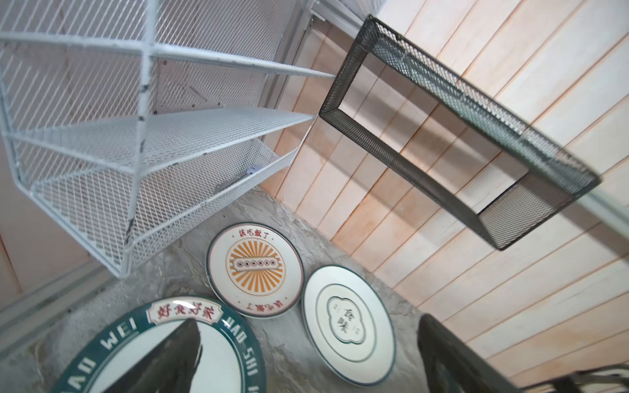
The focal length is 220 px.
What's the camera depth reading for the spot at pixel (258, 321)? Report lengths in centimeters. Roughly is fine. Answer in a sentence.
The spot at pixel (258, 321) appears at a camera distance of 34 centimeters.
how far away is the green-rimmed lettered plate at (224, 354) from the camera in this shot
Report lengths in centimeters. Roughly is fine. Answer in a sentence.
From where the picture was taken, the green-rimmed lettered plate at (224, 354) is about 28 centimeters away.
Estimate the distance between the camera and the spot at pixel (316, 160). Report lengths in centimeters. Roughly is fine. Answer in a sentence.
The camera is separated from the spot at pixel (316, 160) by 53 centimeters.
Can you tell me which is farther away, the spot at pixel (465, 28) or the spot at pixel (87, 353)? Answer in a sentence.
Of the spot at pixel (465, 28) and the spot at pixel (87, 353), the one farther from the camera is the spot at pixel (465, 28).
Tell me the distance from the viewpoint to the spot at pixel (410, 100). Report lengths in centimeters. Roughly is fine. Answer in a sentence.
Along the camera's viewing axis, the spot at pixel (410, 100) is 42 centimeters out.
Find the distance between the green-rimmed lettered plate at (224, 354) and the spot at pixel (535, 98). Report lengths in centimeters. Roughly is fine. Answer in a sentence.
The green-rimmed lettered plate at (224, 354) and the spot at pixel (535, 98) sit about 59 centimeters from each other.
